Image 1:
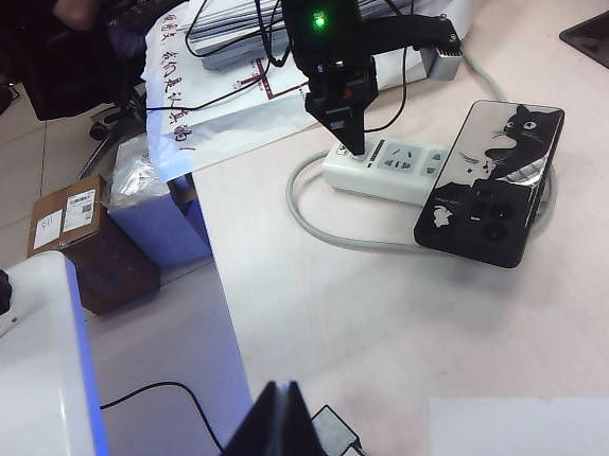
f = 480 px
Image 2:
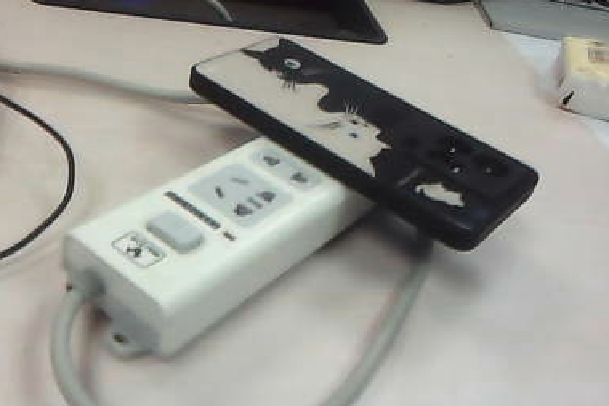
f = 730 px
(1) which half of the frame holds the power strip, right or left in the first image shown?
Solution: Right.
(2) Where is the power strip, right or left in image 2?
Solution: Left.
